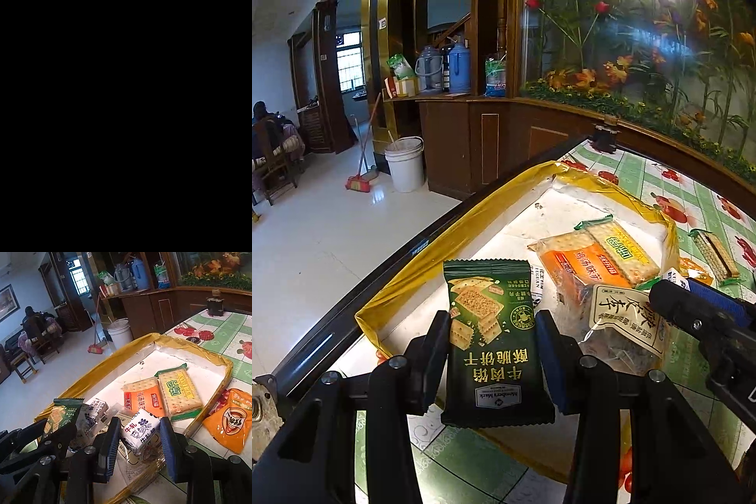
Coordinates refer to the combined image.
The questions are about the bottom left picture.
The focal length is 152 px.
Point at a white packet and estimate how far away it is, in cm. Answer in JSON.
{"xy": [141, 431], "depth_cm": 11.1}
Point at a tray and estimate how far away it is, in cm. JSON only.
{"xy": [226, 375], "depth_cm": 18.4}
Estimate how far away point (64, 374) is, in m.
2.009
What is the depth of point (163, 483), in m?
0.140
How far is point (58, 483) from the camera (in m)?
0.062
